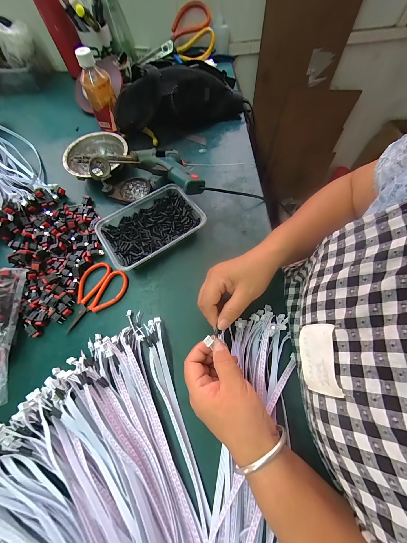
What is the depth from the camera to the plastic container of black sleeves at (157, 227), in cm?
35.5
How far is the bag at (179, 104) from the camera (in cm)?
43.9
